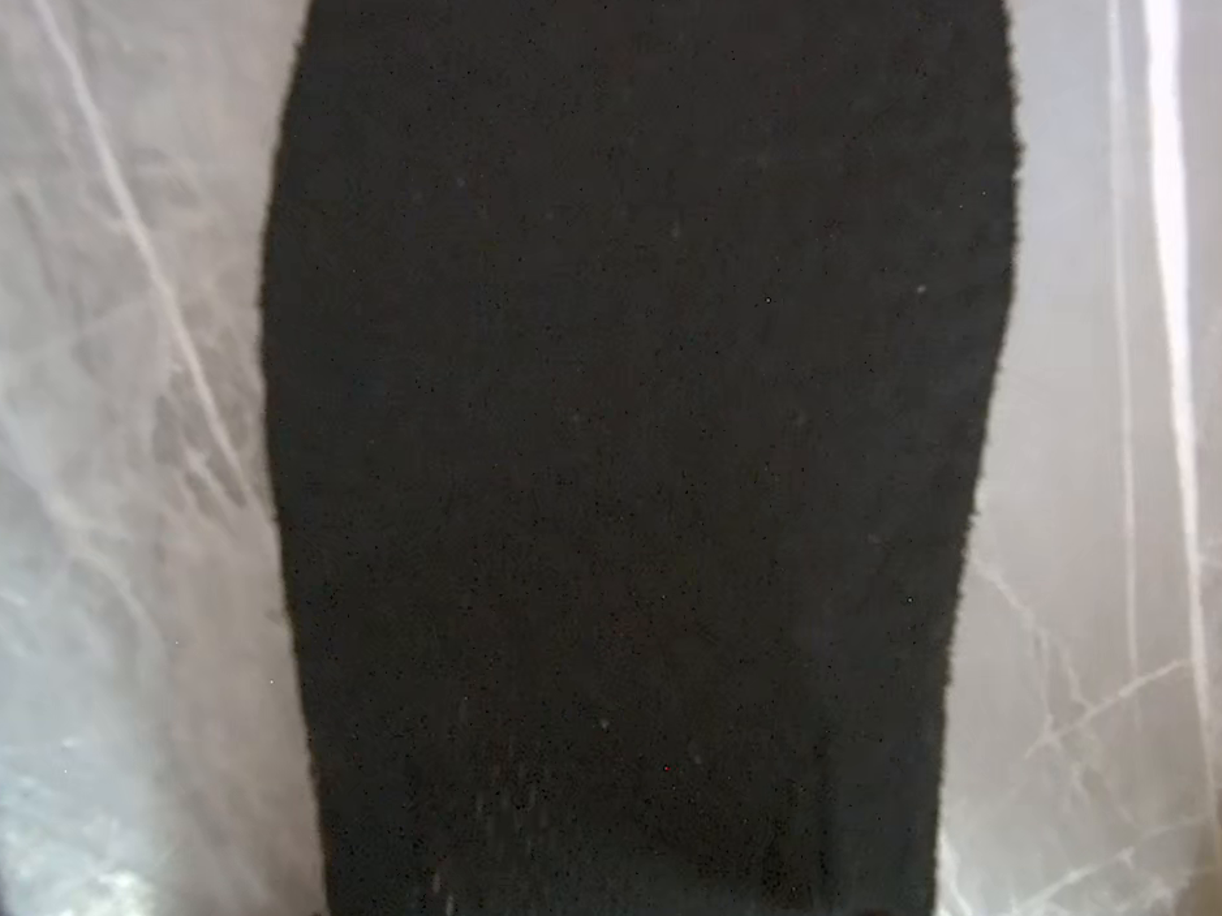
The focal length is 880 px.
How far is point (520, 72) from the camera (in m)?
0.09
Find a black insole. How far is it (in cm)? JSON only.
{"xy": [648, 201], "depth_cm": 8.9}
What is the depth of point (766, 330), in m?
0.09
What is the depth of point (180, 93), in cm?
8.3
